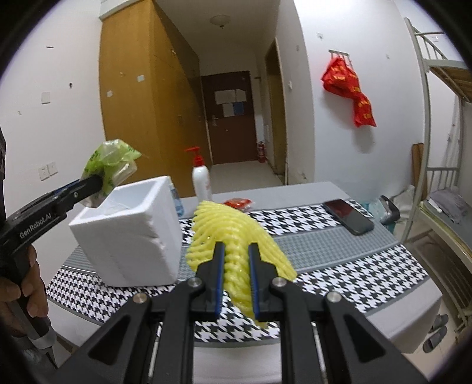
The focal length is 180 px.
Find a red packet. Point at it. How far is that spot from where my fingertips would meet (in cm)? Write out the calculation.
Where the fingertips would meet: at (237, 251), depth ≈ 12.9 cm
Red packet: at (239, 203), depth ≈ 52.5 cm
Ahead = object depth - fingertip depth = 52.5 - 12.9 = 39.6 cm
Right of the fingertips ≈ 0.7 cm
Down from the fingertips ≈ -3.1 cm
Distance = √(ahead² + right² + down²) = √(39.6² + 0.7² + (-3.1)²) = 39.7 cm
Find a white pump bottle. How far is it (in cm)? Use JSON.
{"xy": [202, 180], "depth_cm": 47.0}
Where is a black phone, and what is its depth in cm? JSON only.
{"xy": [350, 216], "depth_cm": 40.6}
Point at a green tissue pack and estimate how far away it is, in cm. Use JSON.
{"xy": [111, 165], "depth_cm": 14.9}
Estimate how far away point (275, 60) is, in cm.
202.3
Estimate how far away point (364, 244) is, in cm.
32.4
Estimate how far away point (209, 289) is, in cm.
7.3
